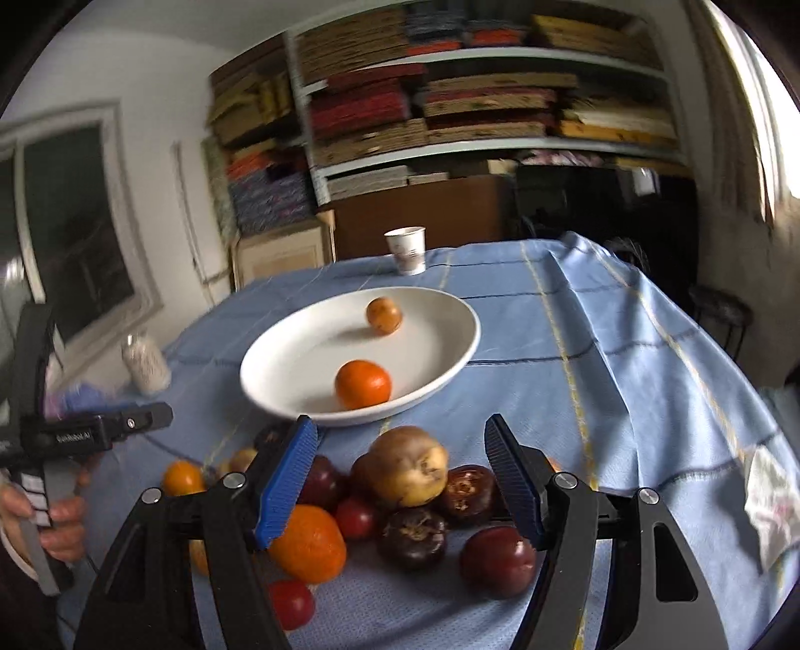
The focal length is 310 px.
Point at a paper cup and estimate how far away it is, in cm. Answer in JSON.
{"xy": [408, 250], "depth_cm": 55.8}
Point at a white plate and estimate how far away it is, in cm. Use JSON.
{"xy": [300, 360], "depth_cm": 35.3}
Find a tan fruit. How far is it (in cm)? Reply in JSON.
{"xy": [406, 465], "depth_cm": 14.9}
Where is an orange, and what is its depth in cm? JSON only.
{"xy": [363, 384], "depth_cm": 23.1}
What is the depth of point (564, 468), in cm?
17.5
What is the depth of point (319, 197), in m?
1.392
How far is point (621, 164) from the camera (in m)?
0.946
